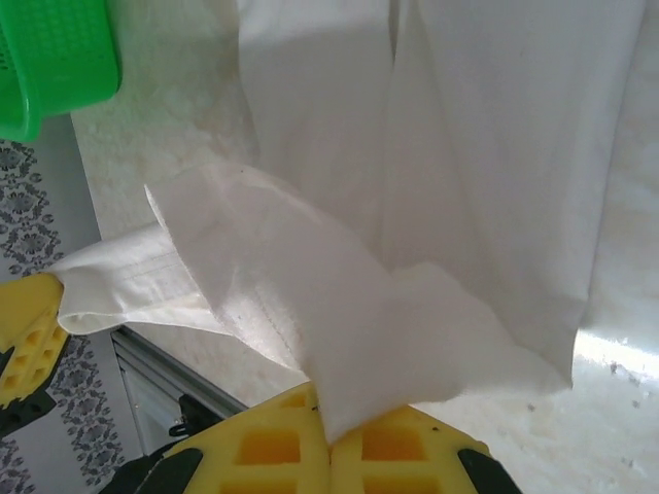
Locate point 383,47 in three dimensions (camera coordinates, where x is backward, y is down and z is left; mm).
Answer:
(-225, -114, -30)

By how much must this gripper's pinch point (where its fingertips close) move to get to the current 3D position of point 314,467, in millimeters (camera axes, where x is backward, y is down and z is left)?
(34, -3, 3)

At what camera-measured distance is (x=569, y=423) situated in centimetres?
22.5

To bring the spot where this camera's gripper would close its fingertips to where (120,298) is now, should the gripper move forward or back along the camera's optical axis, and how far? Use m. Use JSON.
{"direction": "forward", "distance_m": 0.105}

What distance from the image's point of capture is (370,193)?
26.2 centimetres

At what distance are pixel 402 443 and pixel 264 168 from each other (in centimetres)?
27.3

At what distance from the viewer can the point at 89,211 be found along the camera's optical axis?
2.009 ft

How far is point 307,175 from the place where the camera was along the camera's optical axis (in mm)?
291

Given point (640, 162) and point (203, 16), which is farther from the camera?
point (203, 16)

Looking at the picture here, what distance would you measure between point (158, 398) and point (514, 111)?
0.645 metres

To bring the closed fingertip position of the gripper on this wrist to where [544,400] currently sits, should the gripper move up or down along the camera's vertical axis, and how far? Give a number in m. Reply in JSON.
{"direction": "down", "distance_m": 0.050}

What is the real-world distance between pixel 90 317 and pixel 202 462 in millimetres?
173

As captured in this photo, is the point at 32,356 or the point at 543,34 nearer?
the point at 543,34

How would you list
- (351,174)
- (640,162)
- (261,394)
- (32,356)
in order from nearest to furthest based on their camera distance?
(640,162) < (32,356) < (351,174) < (261,394)

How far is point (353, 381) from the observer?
3.29 inches

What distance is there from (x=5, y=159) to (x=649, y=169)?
2.209 ft

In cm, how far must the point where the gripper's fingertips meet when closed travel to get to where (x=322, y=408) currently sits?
1.9

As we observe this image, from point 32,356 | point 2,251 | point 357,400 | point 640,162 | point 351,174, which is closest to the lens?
point 357,400

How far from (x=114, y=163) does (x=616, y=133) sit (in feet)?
1.615

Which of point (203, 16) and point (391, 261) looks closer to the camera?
point (391, 261)

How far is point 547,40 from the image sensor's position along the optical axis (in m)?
0.177

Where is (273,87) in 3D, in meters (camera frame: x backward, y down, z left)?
(-0.286, -0.116, 0.040)

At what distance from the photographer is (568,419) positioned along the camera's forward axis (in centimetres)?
22.4

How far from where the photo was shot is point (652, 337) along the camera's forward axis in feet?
0.612

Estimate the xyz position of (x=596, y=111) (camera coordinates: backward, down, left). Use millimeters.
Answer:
(-174, -61, -116)

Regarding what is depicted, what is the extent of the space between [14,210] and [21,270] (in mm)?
85

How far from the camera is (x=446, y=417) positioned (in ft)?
0.918
